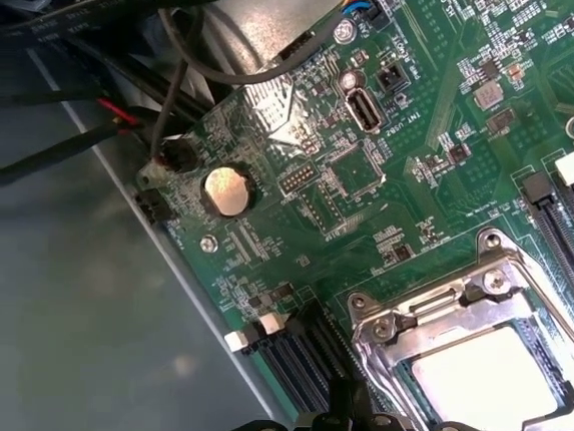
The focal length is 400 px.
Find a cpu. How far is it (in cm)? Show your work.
Position in the image: (491, 380)
Opposite edges: (437, 413), (533, 358)
Size in pixels = √((533 − 437)² + (413 − 358)²) = 111 px
Actual size ≈ 4.3 cm
Depth = focal length × actual size ÷ size in pixels = 400 × 4.3 ÷ 111 = 15.5 cm
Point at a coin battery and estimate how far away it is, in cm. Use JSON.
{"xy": [225, 190], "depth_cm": 16.0}
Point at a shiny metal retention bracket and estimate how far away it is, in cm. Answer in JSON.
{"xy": [501, 286], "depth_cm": 13.7}
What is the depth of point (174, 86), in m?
0.131
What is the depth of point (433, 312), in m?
0.148
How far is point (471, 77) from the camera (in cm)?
12.7
